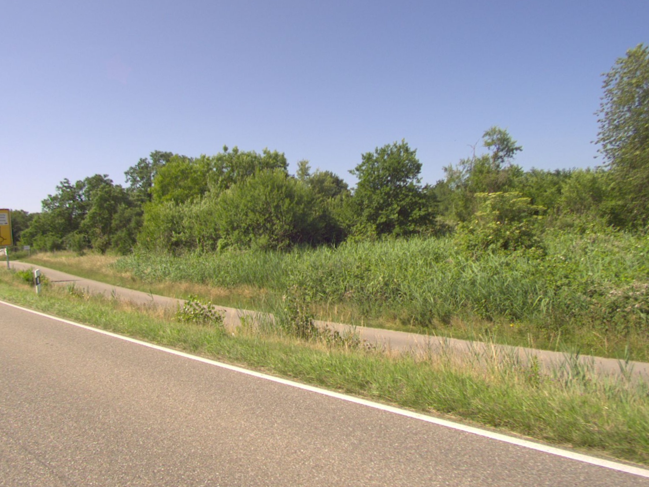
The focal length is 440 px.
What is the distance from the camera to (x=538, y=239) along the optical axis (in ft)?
62.0

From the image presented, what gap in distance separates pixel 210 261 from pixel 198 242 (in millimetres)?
4021

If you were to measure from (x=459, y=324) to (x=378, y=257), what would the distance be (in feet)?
19.0

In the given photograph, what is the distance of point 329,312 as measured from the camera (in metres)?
16.8

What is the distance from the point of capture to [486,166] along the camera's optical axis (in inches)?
1266

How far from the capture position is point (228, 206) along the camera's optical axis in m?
27.5

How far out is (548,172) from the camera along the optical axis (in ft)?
150

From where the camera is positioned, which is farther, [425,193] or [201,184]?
[201,184]

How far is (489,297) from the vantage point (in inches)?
546

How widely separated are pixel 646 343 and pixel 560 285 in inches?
100

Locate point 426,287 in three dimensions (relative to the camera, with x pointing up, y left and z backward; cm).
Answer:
(-149, -351, -1565)

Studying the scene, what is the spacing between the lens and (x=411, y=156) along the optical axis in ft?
104

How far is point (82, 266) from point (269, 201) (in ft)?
79.6

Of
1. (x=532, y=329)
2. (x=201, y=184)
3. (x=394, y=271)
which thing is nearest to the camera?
(x=532, y=329)

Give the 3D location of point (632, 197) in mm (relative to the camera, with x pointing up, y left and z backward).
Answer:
(2974, -20370, -31229)

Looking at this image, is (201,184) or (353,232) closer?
(353,232)

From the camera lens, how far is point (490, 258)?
15.6m

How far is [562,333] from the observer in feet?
40.0

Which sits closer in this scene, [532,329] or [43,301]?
[43,301]

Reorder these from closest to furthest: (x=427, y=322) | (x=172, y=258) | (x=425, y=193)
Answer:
1. (x=427, y=322)
2. (x=172, y=258)
3. (x=425, y=193)

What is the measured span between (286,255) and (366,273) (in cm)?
569

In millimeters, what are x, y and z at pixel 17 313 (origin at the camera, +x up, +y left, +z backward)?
(-1597, 7204, -9730)

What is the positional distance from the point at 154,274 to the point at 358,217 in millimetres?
14690
